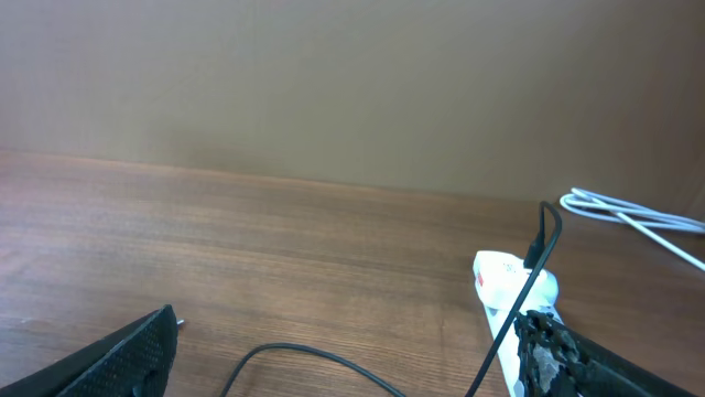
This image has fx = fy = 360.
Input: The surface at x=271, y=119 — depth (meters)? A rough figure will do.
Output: 0.60 meters
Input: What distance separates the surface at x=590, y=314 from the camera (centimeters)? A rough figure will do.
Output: 38 centimeters
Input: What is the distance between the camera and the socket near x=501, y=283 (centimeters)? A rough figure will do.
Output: 33 centimeters
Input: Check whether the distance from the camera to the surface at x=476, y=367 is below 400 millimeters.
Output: yep
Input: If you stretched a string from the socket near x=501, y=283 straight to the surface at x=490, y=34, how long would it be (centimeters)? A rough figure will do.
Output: 37 centimeters
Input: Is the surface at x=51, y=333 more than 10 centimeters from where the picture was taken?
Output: yep
